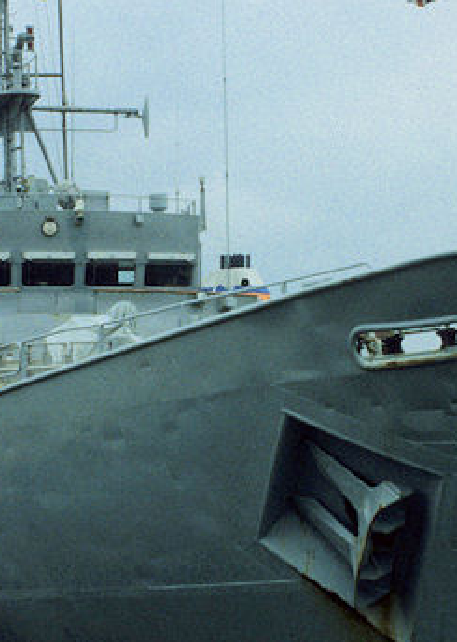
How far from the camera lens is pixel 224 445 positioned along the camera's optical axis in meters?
8.13

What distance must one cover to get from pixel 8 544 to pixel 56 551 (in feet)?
1.87

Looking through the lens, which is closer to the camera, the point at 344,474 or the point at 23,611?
the point at 344,474

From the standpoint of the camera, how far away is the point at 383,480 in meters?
7.72

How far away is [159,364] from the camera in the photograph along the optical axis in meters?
8.43

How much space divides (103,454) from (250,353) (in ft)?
4.61

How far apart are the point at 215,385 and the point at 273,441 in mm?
549

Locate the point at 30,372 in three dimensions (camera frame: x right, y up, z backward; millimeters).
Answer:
(-1560, -406, -10469)

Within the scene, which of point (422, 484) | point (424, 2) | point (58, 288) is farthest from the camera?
point (58, 288)

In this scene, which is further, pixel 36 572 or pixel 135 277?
pixel 135 277

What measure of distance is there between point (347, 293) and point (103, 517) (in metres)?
2.41

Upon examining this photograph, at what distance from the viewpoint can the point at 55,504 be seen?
914 centimetres

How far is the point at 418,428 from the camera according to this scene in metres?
7.53

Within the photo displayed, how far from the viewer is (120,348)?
865 cm

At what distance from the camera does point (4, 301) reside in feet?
45.8

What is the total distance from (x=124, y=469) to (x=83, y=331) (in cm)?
257

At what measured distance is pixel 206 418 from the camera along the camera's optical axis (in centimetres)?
823

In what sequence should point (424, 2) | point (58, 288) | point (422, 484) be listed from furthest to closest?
point (58, 288) > point (424, 2) > point (422, 484)

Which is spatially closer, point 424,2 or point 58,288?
point 424,2

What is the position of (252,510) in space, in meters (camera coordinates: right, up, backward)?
(0.15, -1.15, -8.01)

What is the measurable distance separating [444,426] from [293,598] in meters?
1.44

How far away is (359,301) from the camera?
765 cm

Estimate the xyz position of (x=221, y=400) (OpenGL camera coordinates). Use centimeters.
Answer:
(-5, -49, -815)
